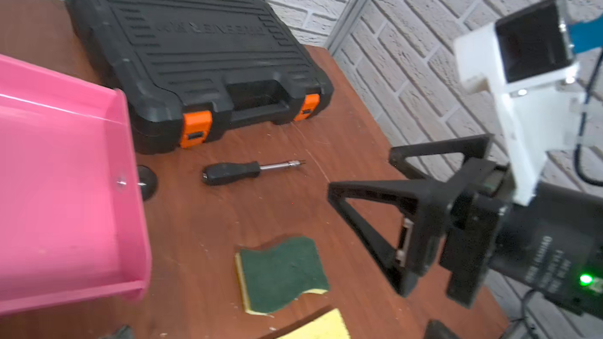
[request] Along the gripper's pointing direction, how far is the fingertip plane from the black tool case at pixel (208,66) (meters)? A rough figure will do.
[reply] 0.37 m
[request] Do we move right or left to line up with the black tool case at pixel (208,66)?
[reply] left
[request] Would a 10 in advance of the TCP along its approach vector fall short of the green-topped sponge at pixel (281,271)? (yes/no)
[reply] no
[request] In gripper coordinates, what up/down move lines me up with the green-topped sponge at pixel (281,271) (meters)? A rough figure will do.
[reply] down by 0.17 m
